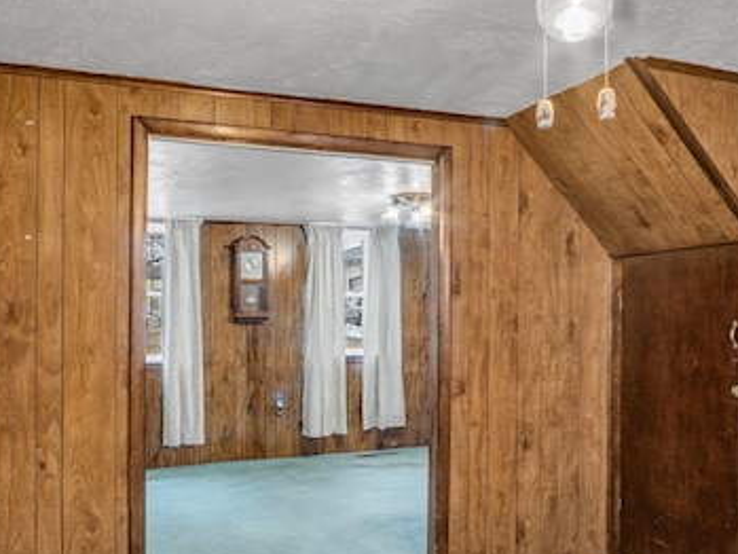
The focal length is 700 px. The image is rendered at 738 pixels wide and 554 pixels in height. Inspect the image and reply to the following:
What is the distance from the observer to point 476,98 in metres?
3.12

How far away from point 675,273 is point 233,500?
129 inches

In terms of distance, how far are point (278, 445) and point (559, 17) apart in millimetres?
5583

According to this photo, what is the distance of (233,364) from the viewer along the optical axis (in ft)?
21.0

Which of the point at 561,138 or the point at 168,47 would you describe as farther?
the point at 561,138

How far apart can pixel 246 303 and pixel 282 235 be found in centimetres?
76

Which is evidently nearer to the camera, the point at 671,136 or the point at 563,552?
the point at 671,136

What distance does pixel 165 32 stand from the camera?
2381 millimetres

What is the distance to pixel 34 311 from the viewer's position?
2.61 m

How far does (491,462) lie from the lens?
3.30 metres

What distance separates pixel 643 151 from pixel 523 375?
1.15m

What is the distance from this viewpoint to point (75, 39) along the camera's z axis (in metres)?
2.41

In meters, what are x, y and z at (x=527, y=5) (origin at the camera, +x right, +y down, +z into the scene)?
(0.48, -0.82, 2.21)

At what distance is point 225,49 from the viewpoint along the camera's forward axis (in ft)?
8.29

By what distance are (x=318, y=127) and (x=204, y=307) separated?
140 inches

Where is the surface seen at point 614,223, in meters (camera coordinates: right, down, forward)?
(1.18, -0.25, 3.44)

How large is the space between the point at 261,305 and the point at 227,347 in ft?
1.64

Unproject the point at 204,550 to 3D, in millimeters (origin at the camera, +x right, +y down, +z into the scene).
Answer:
(-913, 1513, 3733)

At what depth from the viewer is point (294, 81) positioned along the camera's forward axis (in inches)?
113

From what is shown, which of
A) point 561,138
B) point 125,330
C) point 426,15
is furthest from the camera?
point 561,138

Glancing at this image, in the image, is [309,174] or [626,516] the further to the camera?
[309,174]

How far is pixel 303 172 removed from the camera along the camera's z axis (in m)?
4.41

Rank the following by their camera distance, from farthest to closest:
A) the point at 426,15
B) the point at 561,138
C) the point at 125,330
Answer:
the point at 561,138 → the point at 125,330 → the point at 426,15
